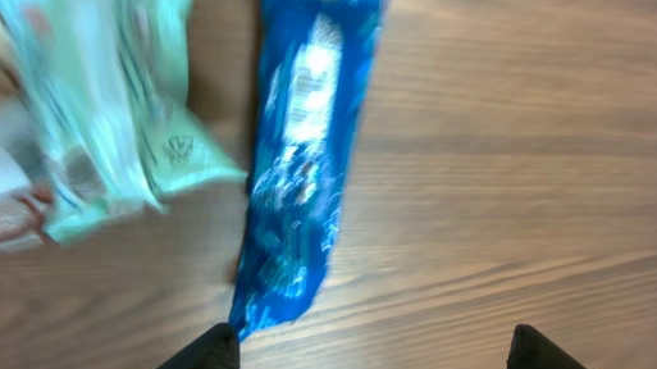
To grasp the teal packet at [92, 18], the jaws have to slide left.
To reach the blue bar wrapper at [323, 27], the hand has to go left.
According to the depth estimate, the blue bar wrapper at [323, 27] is sixteen centimetres from the camera.
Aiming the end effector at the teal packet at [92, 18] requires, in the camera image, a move up.
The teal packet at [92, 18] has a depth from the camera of thirteen centimetres.
